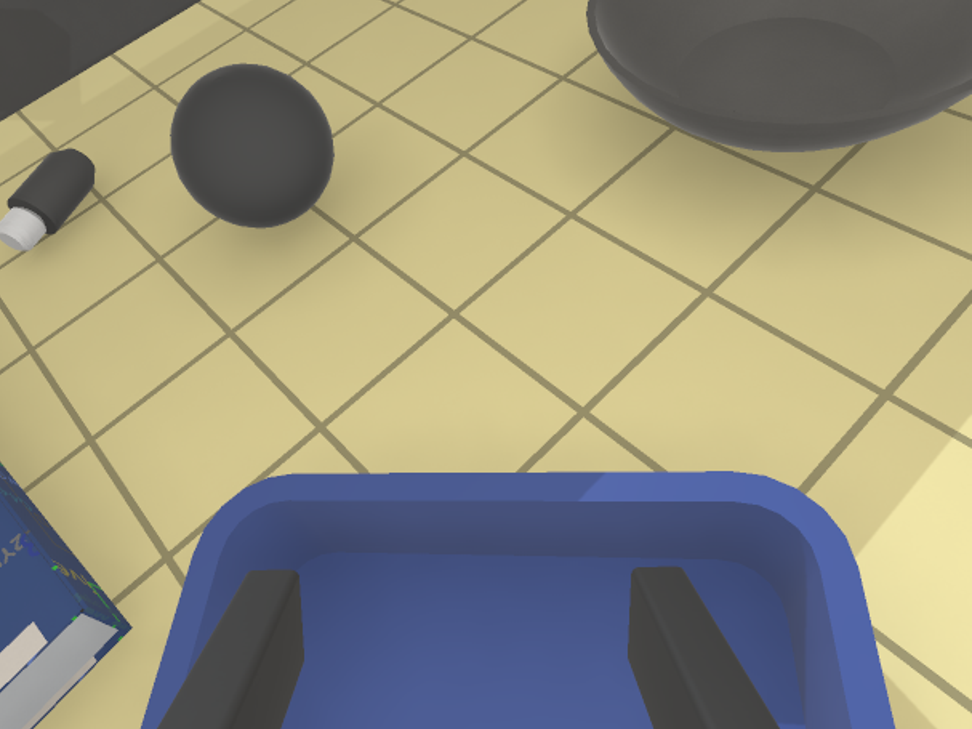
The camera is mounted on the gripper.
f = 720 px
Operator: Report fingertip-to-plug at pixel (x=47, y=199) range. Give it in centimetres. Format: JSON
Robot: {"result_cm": 26.2}
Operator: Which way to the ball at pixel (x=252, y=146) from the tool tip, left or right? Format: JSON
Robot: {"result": "left"}
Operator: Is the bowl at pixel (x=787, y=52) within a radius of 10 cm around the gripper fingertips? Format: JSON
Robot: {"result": false}
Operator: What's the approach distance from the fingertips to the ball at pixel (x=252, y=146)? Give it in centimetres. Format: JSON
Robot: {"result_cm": 13.7}
